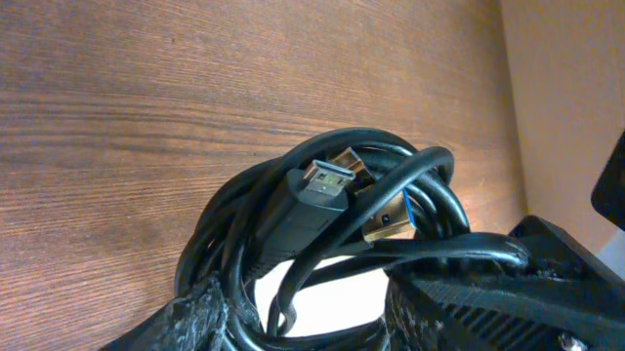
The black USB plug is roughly 1.6 centimetres across.
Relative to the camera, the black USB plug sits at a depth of 7.5 centimetres.
